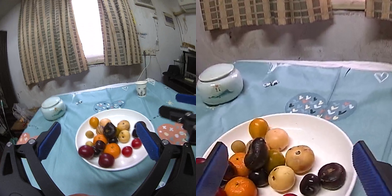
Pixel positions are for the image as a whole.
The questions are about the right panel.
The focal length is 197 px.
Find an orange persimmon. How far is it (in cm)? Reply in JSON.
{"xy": [258, 128], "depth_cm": 35.6}
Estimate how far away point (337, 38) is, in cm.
106.0
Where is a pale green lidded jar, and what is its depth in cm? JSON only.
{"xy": [220, 88], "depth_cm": 49.4}
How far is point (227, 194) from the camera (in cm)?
23.4
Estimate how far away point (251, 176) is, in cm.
26.7
